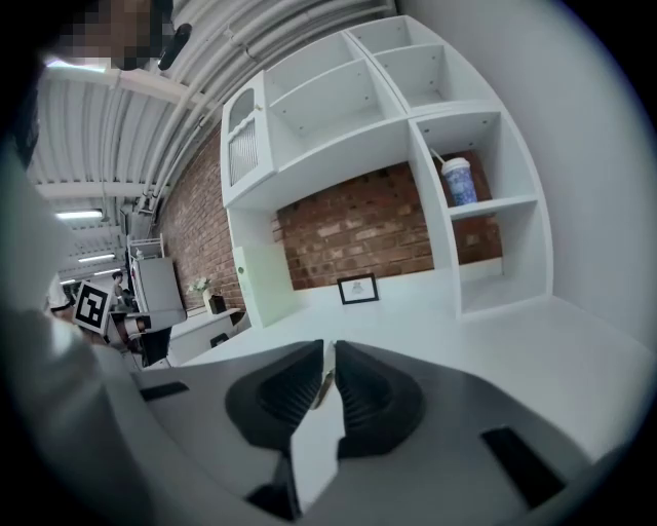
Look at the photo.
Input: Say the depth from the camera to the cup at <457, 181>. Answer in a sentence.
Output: By my estimate, the cup at <457, 181> is 13 inches from the camera.
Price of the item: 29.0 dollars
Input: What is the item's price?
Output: 29.0 dollars
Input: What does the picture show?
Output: A gripper holds a thin white piece in front of a white shelving unit against a brick wall, with a room stretching away to the left.
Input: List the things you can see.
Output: White shelves, cup, small frame, brick wall, flowers, gripper
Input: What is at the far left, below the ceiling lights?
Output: It is a white square with a black blocky marker pattern on it.
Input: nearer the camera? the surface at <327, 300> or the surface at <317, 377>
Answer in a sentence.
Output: Comparing how far the surface at <327, 300> and the surface at <317, 377> are from the camera, the nearer is the surface at <317, 377>.
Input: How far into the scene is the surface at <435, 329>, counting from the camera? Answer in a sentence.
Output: From the lens, the surface at <435, 329> is about 12 inches away.
